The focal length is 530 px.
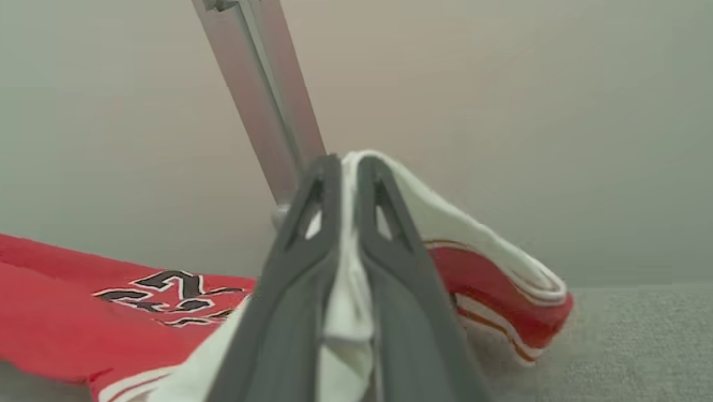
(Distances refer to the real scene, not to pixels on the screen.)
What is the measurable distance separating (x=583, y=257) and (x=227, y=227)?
0.394 metres

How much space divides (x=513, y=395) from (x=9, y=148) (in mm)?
614

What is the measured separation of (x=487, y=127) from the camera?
50.0 cm

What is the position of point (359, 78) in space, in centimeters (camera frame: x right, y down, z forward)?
(0.3, -11.4, 48.9)

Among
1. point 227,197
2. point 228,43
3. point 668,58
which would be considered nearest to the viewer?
point 668,58

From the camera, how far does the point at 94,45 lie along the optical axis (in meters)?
0.501

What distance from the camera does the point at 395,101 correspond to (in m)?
0.498

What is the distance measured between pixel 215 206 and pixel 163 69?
0.173 metres

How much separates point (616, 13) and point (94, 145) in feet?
1.755

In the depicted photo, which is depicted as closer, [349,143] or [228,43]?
[228,43]

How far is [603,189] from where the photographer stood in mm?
524

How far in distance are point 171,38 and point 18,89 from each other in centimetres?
20.1

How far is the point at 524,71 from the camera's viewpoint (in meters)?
0.460

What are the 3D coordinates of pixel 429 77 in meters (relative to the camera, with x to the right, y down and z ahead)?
(0.067, -0.112, 0.477)

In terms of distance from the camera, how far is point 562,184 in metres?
0.528

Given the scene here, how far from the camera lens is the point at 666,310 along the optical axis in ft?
0.837

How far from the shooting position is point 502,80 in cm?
46.9

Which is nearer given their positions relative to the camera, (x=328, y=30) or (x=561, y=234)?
(x=328, y=30)

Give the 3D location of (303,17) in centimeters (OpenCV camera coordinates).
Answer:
(-4.7, -16.4, 45.9)

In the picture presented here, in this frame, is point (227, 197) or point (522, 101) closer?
point (522, 101)

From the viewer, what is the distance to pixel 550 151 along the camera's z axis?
50.6 cm

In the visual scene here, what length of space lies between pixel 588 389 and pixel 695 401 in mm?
37

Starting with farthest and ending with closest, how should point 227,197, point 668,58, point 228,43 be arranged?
point 227,197
point 228,43
point 668,58
